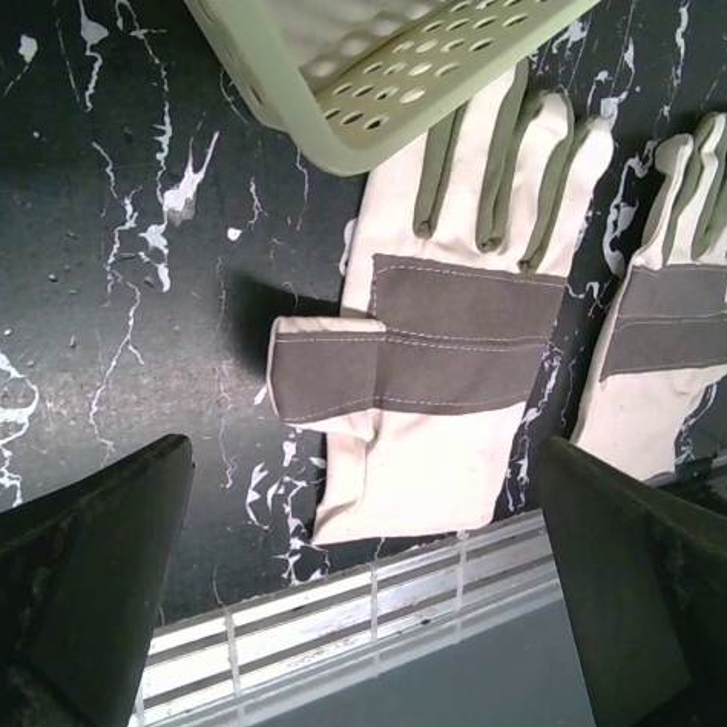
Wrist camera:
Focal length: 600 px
If the glove located at x=672, y=338 were slid straight up to the top edge of the photo, would it still be in the left half?
1) no
2) yes
1
To place a caption next to the glove located at x=672, y=338 outside the gap between the glove located at x=672, y=338 and the gripper, should it sit to the right or left of the glove located at x=672, y=338?
1) right
2) left
1
